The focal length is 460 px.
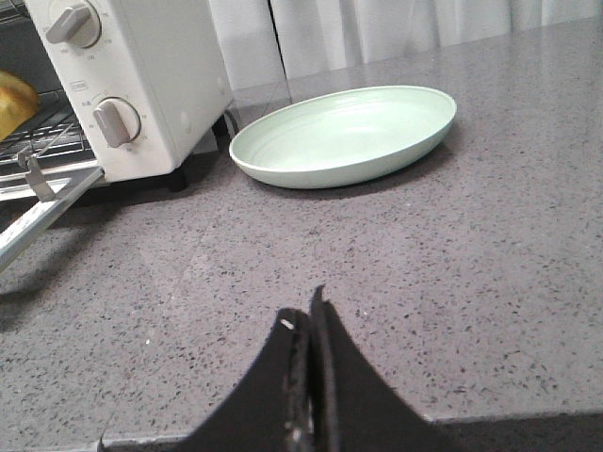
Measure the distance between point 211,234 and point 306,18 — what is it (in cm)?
48.4

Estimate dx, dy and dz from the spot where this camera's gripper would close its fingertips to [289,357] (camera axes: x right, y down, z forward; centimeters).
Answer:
(-0.5, -0.5, -2.9)

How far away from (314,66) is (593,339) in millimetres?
627

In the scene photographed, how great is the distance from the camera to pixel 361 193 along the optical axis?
344mm

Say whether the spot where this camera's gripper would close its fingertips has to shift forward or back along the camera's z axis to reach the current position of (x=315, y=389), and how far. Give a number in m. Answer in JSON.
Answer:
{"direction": "back", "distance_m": 0.029}

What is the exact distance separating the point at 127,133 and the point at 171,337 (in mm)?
191

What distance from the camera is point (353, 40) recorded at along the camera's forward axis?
717 mm

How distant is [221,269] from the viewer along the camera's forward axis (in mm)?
294

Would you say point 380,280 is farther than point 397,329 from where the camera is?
Yes

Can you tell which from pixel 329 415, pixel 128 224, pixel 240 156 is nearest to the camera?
pixel 329 415

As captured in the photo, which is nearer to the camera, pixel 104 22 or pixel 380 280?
pixel 380 280

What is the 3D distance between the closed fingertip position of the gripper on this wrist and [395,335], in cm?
10.8

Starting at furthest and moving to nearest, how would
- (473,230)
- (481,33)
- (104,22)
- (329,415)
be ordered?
(481,33) → (104,22) → (473,230) → (329,415)

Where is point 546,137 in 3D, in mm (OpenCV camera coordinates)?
(190, -59, 358)

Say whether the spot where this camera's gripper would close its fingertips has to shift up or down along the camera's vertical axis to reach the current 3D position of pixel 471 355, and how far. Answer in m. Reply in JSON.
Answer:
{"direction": "down", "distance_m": 0.027}

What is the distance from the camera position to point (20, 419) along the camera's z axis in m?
0.219

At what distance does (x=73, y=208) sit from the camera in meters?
0.442

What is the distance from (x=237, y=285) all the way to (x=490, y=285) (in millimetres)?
138

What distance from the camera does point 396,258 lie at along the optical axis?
0.866 feet

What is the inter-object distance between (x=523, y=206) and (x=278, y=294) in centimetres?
15.7

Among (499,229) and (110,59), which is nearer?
(499,229)

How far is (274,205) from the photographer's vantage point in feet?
1.170

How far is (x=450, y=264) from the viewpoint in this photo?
0.249 meters

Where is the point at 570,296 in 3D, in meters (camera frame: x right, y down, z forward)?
(0.123, 0.037, 0.211)

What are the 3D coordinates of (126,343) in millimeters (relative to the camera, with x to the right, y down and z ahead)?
(-92, 69, 251)

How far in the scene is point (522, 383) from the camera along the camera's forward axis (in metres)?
0.178

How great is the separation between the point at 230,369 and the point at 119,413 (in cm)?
5.2
